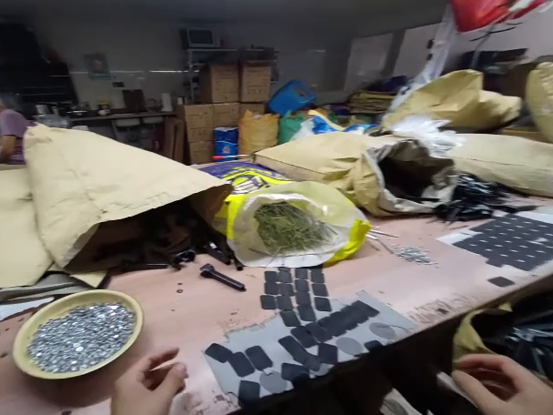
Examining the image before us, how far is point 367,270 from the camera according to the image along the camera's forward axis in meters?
0.663

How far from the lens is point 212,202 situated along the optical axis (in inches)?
27.05

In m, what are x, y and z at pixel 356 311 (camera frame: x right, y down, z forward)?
(0.127, 0.233, 0.536)

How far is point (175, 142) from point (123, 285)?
2626 mm

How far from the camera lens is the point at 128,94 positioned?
3624 millimetres

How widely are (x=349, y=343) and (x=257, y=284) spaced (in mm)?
190

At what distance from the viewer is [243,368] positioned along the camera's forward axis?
1.296ft

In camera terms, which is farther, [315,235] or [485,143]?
[485,143]

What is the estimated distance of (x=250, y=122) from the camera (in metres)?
2.641

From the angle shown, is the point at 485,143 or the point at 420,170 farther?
the point at 485,143

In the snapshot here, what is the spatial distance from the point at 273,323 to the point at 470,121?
57.27 inches

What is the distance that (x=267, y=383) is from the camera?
1.241ft

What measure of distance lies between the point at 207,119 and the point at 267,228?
2275 mm

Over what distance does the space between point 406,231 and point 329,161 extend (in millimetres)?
332

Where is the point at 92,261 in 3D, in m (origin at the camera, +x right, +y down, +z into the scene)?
(-0.389, 0.156, 0.536)

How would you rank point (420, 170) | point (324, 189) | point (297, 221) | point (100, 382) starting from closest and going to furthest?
point (100, 382)
point (324, 189)
point (297, 221)
point (420, 170)

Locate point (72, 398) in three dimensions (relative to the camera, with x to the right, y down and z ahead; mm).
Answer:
(-254, 324, 309)

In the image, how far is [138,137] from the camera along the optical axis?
3.889 metres

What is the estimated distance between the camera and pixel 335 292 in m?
0.576

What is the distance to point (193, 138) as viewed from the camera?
9.119ft

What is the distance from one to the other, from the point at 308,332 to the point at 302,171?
62.7 centimetres

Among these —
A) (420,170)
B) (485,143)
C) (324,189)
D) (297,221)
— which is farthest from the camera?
(485,143)

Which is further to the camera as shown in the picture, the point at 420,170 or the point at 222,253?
the point at 420,170
